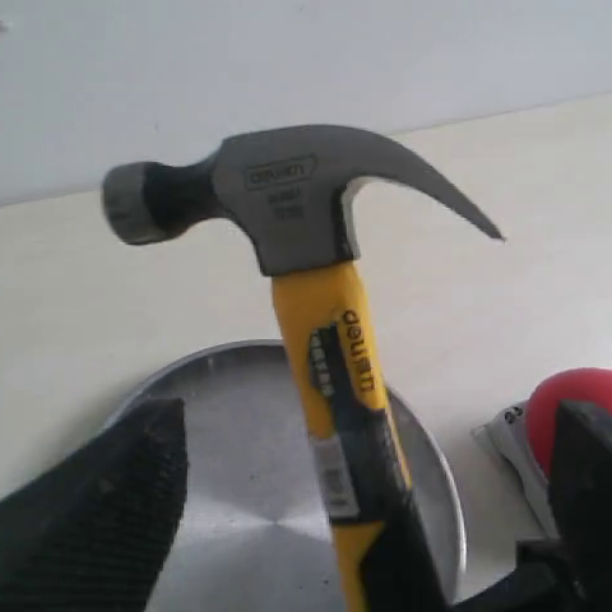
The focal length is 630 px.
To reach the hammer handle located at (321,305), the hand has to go left.
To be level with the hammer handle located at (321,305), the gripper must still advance 4.4 centimeters.
